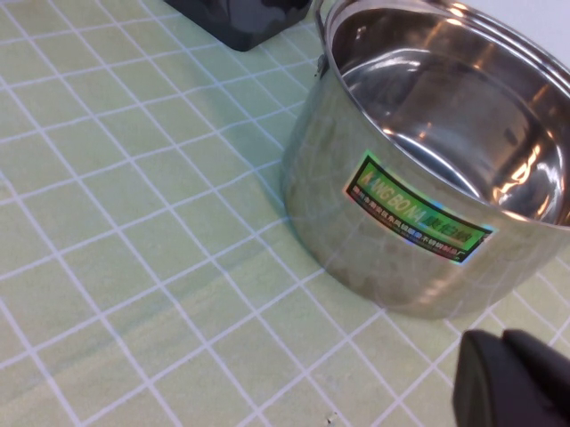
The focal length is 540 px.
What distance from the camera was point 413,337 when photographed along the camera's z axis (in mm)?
382

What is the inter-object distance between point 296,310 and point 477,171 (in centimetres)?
22.0

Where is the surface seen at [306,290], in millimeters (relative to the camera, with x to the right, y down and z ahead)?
(16, 45, 374)

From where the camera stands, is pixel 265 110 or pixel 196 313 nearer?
pixel 196 313

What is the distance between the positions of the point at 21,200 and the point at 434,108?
328 mm

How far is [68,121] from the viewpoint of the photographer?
0.388 meters

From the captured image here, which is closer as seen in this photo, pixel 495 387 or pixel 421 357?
pixel 495 387

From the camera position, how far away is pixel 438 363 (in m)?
0.376

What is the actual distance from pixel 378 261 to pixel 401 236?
3.1 centimetres

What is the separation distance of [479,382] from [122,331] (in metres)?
0.250

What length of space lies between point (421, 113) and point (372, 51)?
0.258ft

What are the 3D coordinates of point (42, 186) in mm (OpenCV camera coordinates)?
(-155, -25, 350)

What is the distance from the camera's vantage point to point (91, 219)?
1.140ft

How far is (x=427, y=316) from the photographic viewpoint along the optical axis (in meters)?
0.389

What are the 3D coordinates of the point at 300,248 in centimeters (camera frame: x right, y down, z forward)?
(1.3, 1.7, 39.4)

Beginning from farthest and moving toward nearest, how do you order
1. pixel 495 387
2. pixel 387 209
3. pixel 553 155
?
pixel 553 155 > pixel 387 209 > pixel 495 387

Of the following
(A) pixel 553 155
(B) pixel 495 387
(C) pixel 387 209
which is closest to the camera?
(B) pixel 495 387

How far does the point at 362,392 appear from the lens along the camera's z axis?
1.119ft

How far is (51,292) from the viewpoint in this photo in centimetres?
31.1

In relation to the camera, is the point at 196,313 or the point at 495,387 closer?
the point at 495,387

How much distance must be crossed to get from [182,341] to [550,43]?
533 millimetres

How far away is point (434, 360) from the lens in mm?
376

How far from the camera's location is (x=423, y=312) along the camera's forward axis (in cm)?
38.5
